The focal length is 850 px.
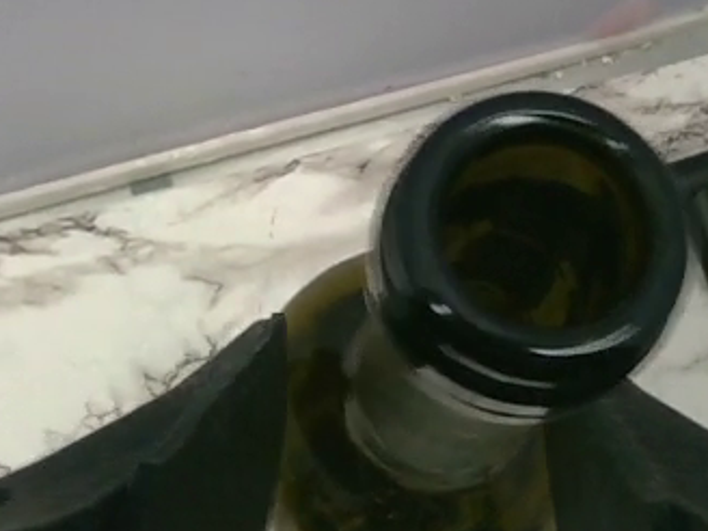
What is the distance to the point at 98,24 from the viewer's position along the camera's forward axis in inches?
12.20

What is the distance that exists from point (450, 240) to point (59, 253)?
317 millimetres

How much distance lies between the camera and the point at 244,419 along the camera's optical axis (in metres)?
0.111

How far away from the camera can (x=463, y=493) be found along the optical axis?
152mm

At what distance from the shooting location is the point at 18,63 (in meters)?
0.317

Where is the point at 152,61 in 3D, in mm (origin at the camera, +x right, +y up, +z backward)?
(-78, 80, -339)

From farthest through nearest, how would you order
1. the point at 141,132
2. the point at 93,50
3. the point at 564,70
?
the point at 564,70 → the point at 141,132 → the point at 93,50

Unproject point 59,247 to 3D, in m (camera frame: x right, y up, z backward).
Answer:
(-0.125, 0.008, -0.376)

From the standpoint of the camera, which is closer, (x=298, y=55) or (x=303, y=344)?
(x=303, y=344)

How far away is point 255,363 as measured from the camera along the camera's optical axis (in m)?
0.125

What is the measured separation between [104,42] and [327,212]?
4.66 inches

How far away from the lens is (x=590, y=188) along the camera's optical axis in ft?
0.254

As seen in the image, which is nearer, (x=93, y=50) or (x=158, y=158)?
(x=93, y=50)

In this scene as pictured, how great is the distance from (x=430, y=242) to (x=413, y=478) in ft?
0.261

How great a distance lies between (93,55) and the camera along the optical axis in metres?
0.325

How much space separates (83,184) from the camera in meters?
0.386

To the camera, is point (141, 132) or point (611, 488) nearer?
point (611, 488)

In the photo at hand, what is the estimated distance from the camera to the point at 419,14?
36.4 cm

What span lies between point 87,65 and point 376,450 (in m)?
0.242

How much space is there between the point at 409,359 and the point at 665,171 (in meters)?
0.028

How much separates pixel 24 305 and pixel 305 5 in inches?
6.69

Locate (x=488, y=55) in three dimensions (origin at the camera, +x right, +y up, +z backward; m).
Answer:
(0.067, 0.105, -0.412)

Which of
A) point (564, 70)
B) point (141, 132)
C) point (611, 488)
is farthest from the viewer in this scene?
point (564, 70)
